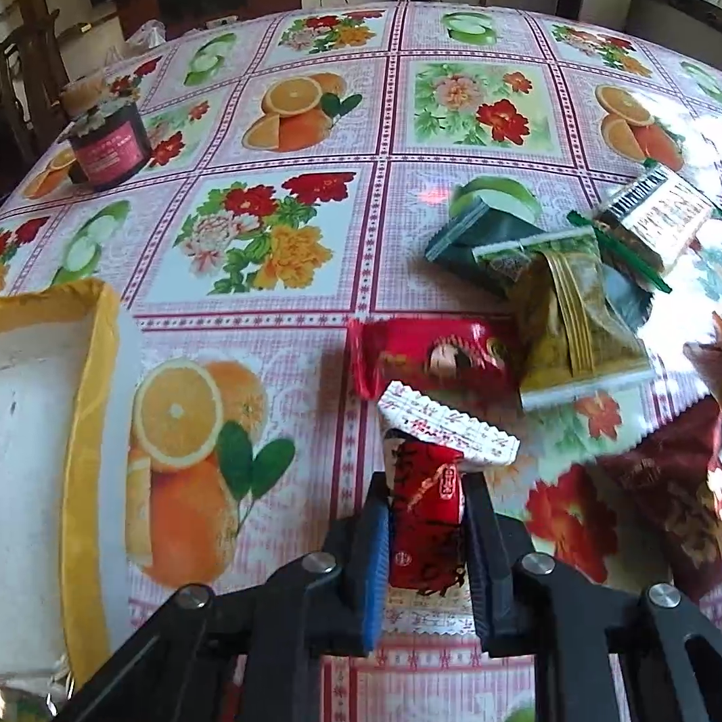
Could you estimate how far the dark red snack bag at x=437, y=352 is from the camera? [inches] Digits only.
5.2
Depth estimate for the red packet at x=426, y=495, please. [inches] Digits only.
3.9
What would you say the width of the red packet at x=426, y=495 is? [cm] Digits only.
1.7
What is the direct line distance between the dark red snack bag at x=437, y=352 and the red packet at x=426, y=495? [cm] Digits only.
5.0
